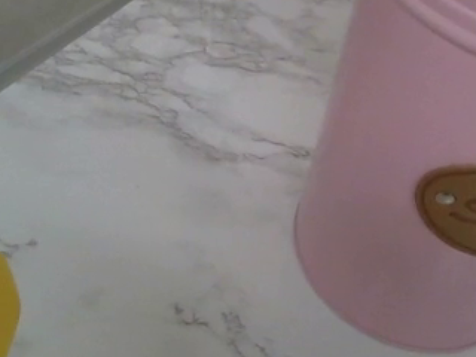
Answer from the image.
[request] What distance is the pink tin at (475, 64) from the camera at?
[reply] 5.8 inches
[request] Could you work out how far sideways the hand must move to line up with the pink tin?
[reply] 1.6 inches right
